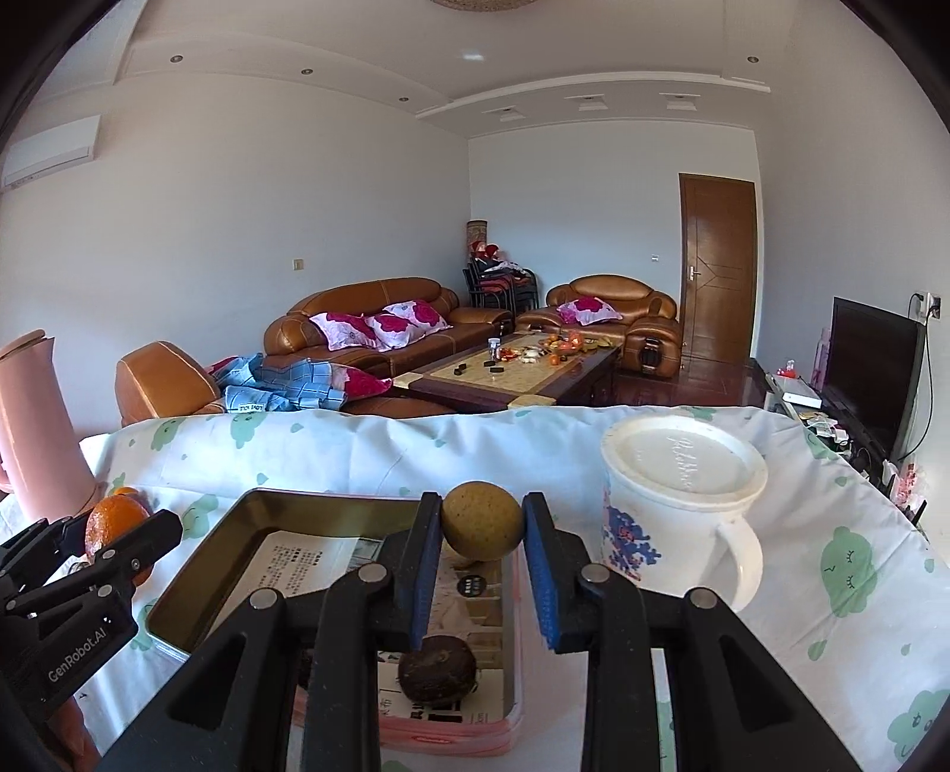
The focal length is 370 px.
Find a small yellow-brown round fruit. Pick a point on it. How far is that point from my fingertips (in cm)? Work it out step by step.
Where the fingertips would meet: pixel (482, 509), depth: about 12.9 cm
Small yellow-brown round fruit: pixel (483, 521), depth: about 10.7 cm
Forward = object depth - fingertip depth = 10.7 - 12.9 = -2.2 cm
Right of the fingertips: about 0.0 cm
Down from the fingertips: about -0.3 cm
Straight-line distance = sqrt(forward^2 + right^2 + down^2) = sqrt((-2.2)^2 + 0.0^2 + (-0.3)^2) = 2.2 cm
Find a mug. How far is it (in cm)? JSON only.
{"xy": [684, 483], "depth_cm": 16.0}
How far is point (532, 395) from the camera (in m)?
1.415
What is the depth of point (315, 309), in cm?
249.8
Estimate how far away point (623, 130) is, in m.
3.022
